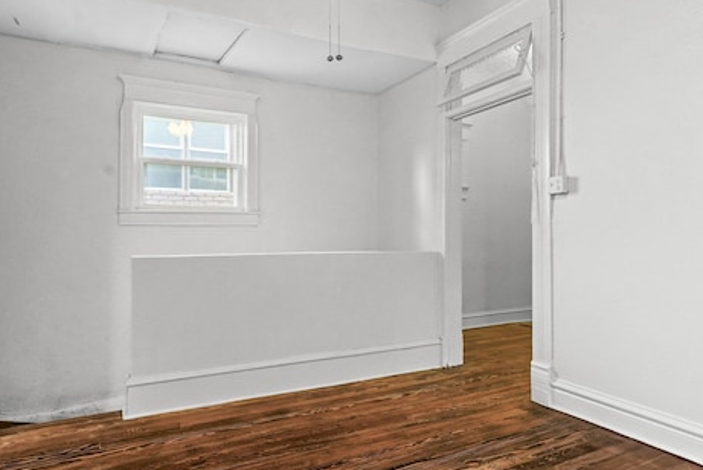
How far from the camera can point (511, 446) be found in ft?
7.50

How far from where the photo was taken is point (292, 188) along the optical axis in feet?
13.5

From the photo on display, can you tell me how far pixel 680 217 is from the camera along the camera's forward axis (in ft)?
7.32

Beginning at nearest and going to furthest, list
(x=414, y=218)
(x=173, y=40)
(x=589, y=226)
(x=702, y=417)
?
1. (x=702, y=417)
2. (x=589, y=226)
3. (x=173, y=40)
4. (x=414, y=218)

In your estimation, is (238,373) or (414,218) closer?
(238,373)

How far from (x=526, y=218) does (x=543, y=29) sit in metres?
3.21

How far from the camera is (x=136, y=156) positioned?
3533 millimetres

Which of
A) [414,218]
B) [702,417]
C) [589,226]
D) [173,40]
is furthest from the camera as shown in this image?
[414,218]

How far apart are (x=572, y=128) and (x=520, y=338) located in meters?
2.65

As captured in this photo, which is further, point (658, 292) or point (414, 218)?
point (414, 218)

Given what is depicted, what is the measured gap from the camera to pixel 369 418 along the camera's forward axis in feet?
8.63

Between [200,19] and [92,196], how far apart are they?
1544 mm

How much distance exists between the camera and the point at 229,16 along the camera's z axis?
2.92 metres

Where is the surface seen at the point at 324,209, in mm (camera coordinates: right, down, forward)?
(-266, -235, 4241)

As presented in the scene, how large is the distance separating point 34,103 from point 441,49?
309 cm

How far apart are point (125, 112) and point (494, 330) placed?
4256 mm

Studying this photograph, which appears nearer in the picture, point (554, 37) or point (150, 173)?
point (554, 37)

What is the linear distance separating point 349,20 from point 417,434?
2805 mm

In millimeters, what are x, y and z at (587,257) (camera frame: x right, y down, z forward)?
(1328, 125, 2637)

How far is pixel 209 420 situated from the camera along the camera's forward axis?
2.59m

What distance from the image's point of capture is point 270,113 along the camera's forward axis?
4015mm

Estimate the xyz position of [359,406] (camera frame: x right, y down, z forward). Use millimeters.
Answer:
(41, 1063, 2829)

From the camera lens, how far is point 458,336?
3.79m
